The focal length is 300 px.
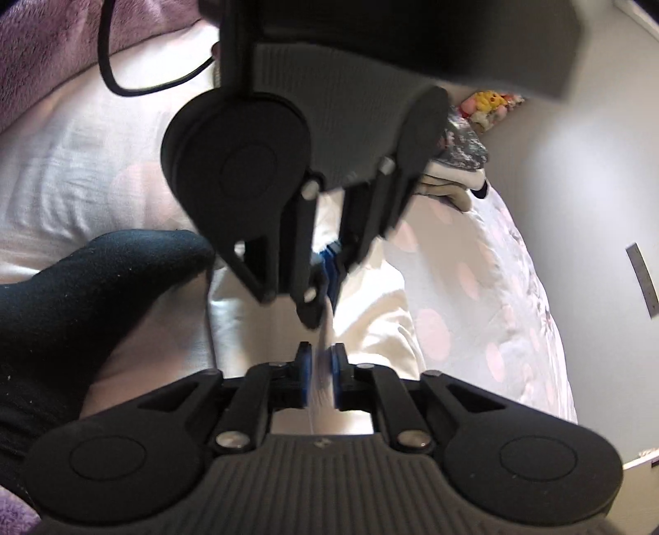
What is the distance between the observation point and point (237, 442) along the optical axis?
5.5 centimetres

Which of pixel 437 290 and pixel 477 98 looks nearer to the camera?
pixel 437 290

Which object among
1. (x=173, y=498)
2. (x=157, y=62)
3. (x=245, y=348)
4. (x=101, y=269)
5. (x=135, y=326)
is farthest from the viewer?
(x=157, y=62)

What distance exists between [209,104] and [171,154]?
0.016 metres

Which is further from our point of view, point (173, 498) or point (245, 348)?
point (245, 348)

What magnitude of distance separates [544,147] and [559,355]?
1.459 metres

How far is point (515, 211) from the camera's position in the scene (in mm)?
1677

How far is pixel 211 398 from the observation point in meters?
0.075

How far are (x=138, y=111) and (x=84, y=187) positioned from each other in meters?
0.117

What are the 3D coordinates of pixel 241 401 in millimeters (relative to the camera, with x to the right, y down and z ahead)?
(-21, 32, 73)

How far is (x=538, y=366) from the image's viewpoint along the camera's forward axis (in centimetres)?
59.5

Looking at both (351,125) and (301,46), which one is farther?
(351,125)

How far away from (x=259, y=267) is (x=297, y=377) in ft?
0.143

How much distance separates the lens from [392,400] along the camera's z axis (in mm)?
76

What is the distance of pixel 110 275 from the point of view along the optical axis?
149mm

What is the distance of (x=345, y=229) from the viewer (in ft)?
0.505

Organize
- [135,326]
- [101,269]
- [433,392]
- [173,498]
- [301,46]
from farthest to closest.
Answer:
1. [135,326]
2. [101,269]
3. [433,392]
4. [301,46]
5. [173,498]

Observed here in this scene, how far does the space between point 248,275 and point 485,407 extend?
0.297ft

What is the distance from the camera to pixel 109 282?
148mm

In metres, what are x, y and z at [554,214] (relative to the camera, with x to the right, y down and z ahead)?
(1.412, -0.394, 1.467)

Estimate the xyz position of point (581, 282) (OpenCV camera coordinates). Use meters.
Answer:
(1.489, 0.025, 1.318)

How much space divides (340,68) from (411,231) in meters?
0.397

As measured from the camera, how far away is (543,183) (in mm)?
1522
